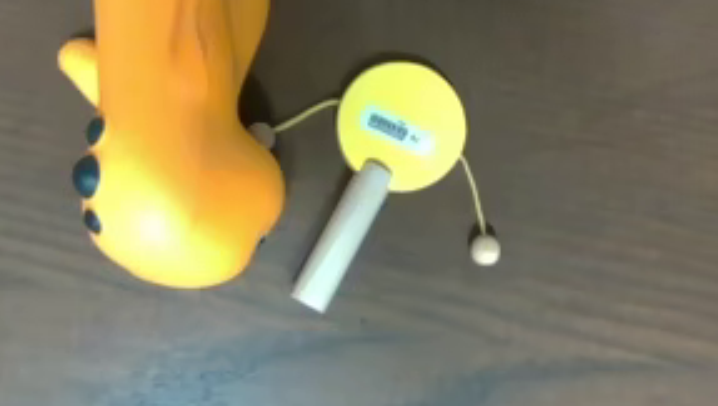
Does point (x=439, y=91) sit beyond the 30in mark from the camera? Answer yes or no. No
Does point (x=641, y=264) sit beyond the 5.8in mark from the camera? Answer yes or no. Yes
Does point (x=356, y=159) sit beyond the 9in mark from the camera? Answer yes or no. Yes
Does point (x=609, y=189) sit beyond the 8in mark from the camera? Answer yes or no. Yes
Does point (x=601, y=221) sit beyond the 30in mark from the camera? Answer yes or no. No
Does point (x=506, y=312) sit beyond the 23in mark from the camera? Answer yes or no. No
